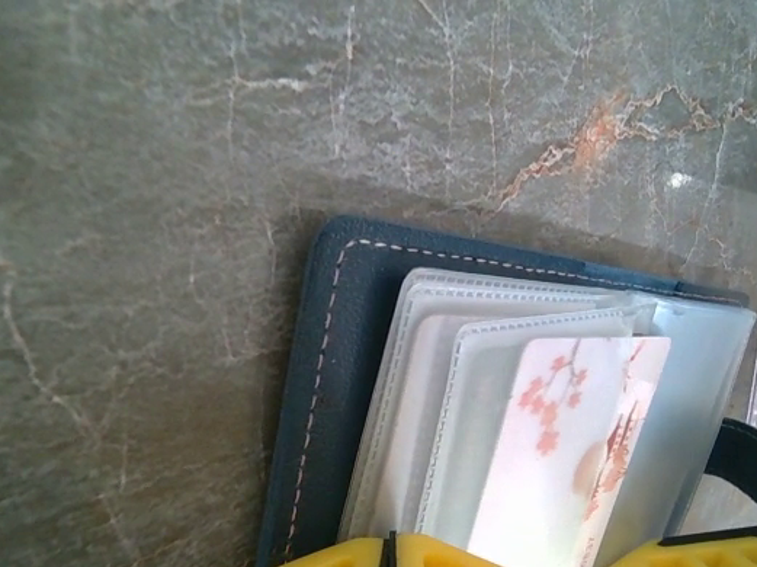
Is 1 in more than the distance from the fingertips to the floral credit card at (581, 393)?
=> No.
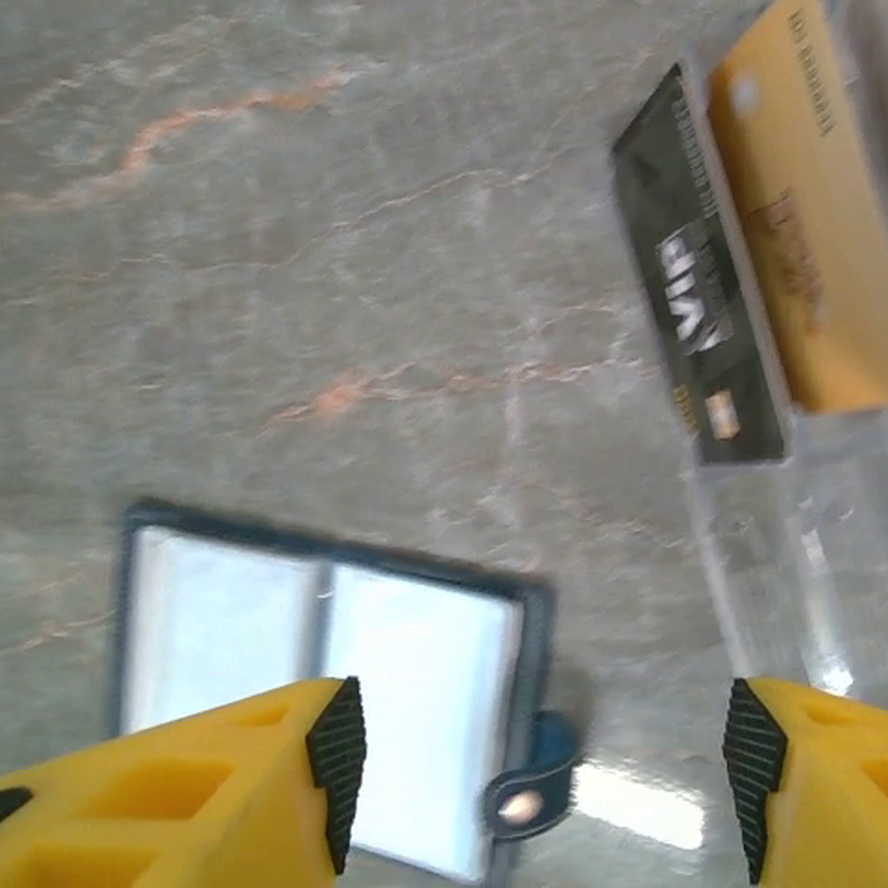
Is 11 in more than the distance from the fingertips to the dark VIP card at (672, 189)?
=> Yes.
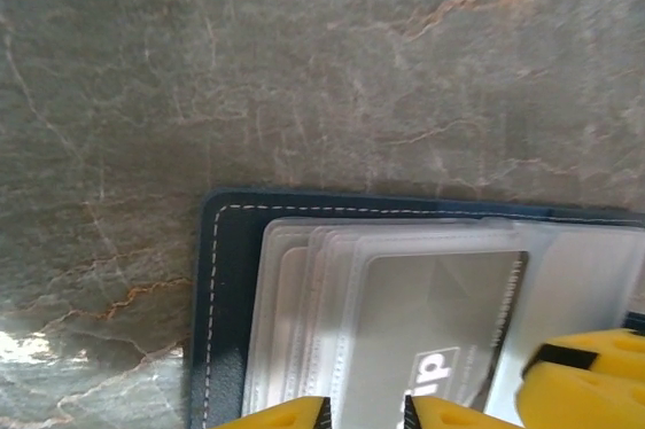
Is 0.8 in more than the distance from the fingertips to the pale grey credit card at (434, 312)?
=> No.
